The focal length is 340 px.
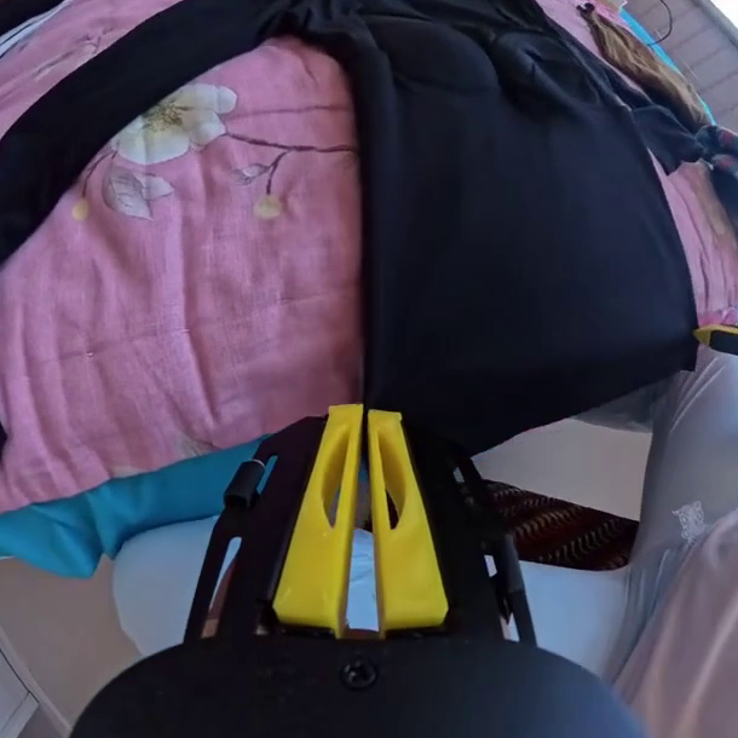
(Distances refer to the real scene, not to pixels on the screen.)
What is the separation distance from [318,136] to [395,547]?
0.245 metres

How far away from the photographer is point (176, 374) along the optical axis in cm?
17.0

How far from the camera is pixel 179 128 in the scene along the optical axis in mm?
180

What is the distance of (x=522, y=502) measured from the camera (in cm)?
55.1

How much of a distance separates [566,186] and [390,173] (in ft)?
0.569

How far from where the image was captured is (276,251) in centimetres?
18.9

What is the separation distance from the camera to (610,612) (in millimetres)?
204

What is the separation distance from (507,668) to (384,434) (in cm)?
7.5

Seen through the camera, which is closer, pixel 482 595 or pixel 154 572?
pixel 482 595

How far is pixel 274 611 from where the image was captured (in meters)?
0.057

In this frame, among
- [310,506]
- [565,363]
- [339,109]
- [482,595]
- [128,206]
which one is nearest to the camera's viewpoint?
[482,595]

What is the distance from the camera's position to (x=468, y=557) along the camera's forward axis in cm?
6.6

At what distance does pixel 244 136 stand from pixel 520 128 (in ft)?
0.774

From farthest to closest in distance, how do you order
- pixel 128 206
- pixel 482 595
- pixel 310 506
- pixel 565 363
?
pixel 565 363, pixel 128 206, pixel 310 506, pixel 482 595

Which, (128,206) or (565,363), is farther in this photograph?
(565,363)

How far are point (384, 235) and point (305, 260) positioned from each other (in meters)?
0.049

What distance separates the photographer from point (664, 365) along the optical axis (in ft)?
1.078

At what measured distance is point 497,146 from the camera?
0.240m

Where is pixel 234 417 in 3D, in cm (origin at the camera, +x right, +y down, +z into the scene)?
(-7.8, 2.7, 18.7)

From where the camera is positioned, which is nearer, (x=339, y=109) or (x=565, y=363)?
(x=339, y=109)

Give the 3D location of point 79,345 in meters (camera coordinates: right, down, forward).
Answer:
(-0.165, -0.018, 0.154)

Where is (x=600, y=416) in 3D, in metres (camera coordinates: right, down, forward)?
(0.462, 0.085, 0.585)

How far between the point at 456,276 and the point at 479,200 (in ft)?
0.217
